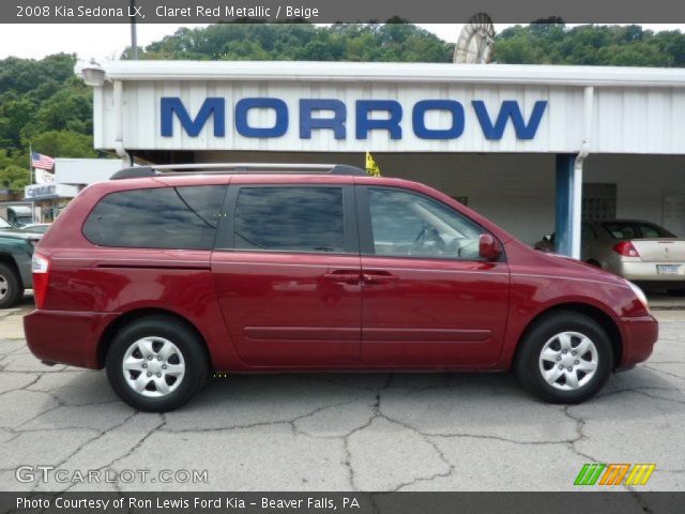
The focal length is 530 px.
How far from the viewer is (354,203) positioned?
12.7 ft

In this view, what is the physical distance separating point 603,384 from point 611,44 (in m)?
34.1

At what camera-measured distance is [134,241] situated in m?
3.80

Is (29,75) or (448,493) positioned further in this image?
(29,75)

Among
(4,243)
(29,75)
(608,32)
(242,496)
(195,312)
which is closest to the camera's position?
(242,496)

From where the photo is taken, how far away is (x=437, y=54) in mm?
31719

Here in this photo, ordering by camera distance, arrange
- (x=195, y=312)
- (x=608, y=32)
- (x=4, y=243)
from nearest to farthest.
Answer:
1. (x=195, y=312)
2. (x=4, y=243)
3. (x=608, y=32)

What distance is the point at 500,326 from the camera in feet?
12.4

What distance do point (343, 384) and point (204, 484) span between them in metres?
1.73

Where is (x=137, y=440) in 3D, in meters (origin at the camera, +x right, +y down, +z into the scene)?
(-1.31, 1.17, 3.39)

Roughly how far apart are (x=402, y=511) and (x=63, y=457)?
2030 mm

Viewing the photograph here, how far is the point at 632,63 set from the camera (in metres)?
25.7

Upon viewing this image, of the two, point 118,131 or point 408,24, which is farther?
point 408,24

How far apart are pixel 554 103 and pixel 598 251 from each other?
281 cm

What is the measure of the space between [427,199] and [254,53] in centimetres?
3451

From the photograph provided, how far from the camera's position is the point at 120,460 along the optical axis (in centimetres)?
312

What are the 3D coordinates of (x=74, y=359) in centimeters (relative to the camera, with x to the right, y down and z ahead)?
(-189, 72, 376)

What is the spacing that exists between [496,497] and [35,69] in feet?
303

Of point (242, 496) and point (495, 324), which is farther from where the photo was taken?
point (495, 324)

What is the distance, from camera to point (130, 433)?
3.50 meters

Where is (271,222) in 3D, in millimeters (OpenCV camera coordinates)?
(-513, -250, 3832)

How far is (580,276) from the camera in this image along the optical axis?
3865 millimetres

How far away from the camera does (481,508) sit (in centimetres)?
264
